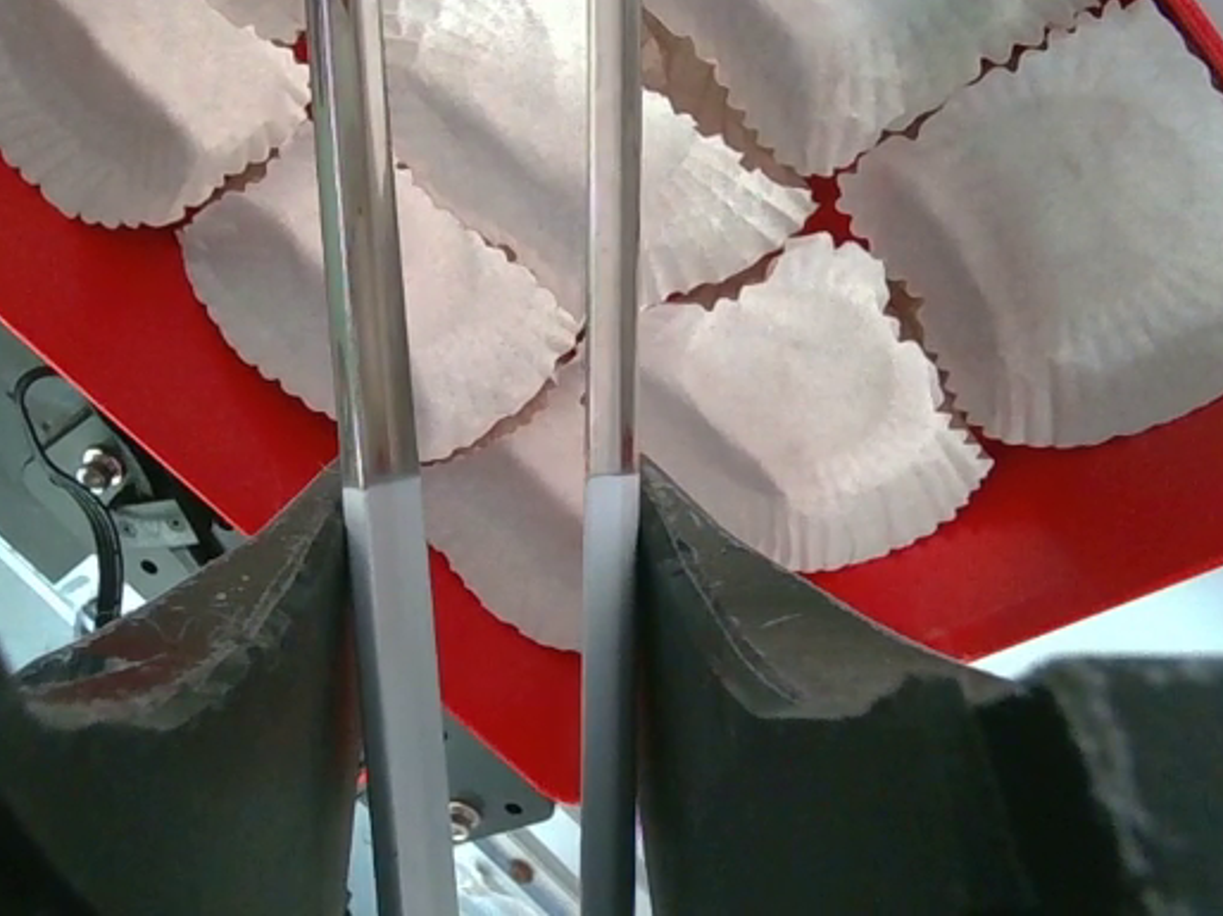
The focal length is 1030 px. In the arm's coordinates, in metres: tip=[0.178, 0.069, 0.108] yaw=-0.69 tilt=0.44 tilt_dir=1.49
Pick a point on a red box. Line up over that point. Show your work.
Red box: at (1093, 524)
Going straight down, the gripper lands at: (593, 240)
Offset right in the picture: about 0.105 m
Offset up in the picture: about -0.043 m
Picture right, in the arm's axes = (cos(yaw), sin(yaw)) = (cos(-0.69), sin(-0.69)) = (0.771, -0.637)
Picture up, in the arm's axes = (-sin(yaw), cos(yaw)) = (0.637, 0.771)
Move = offset right * picture right + offset up * picture up = 0.105 * (0.771, -0.637) + (-0.043) * (0.637, 0.771) = (0.054, -0.100) m
Target = tip + move = (0.178, 0.069) + (0.054, -0.100) = (0.232, -0.031) m
Length of the move = sqrt(0.054^2 + (-0.100)^2) = 0.114 m
Lined up already (within 0.02 m)? 0.114 >= 0.02, so no
